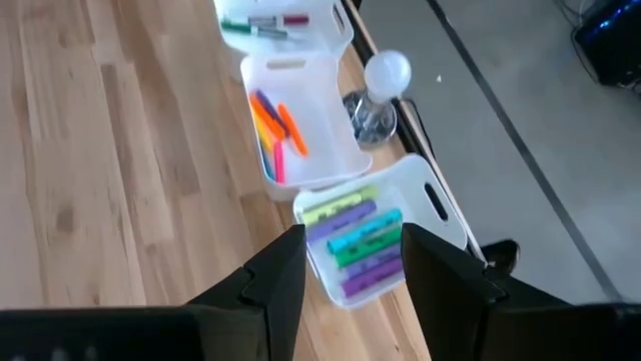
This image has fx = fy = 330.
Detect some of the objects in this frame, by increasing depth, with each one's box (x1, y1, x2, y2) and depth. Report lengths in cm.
purple marker: [342, 258, 403, 298]; 39.6 cm
purple marker: [345, 244, 401, 279]; 42.1 cm
green marker: [336, 227, 402, 268]; 42.6 cm
purple marker: [306, 200, 377, 243]; 42.7 cm
yellow marker: [301, 186, 378, 226]; 43.1 cm
teal marker: [328, 209, 402, 254]; 44.5 cm
orange marker: [273, 141, 285, 184]; 46.2 cm
white plastic bin: [293, 154, 467, 309]; 46.6 cm
yellow marker: [250, 107, 273, 153]; 47.0 cm
orange marker: [249, 94, 285, 140]; 47.9 cm
orange marker: [277, 103, 308, 157]; 49.1 cm
purple marker: [255, 89, 289, 136]; 49.3 cm
white plastic bin: [240, 52, 373, 201]; 50.7 cm
lime green marker: [220, 19, 288, 39]; 53.2 cm
white plastic bin: [216, 0, 354, 81]; 54.8 cm
black electronic device: [574, 0, 641, 87]; 217.4 cm

